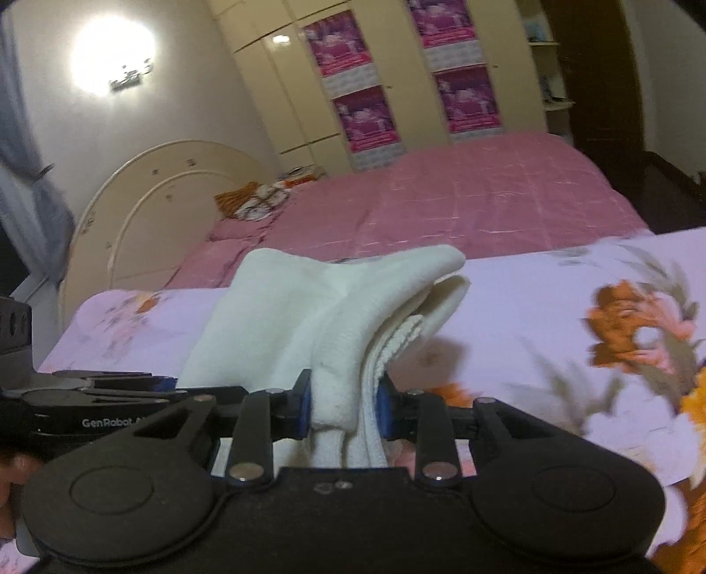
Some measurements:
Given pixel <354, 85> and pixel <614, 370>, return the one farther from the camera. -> pixel <354, 85>
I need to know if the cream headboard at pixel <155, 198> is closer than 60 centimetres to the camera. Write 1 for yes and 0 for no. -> 0
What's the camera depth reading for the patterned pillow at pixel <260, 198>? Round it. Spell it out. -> one hundred seventy-three centimetres
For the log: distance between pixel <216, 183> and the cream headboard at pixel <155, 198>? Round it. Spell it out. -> forty-five centimetres
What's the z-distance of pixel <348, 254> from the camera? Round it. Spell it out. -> one hundred seven centimetres
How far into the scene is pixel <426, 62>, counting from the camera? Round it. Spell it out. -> one hundred sixty-six centimetres
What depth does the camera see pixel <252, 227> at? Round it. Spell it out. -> one hundred fifty-seven centimetres
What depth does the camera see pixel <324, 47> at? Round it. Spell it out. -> one hundred seventy-one centimetres
